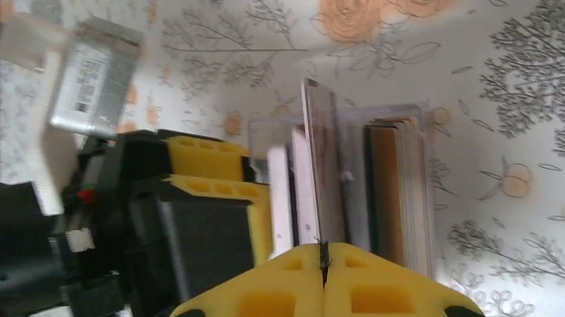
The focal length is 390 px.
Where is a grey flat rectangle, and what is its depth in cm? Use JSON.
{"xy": [93, 77], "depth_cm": 14.5}
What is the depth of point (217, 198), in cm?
16.3
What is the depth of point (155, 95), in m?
0.327
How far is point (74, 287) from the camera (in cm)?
13.8
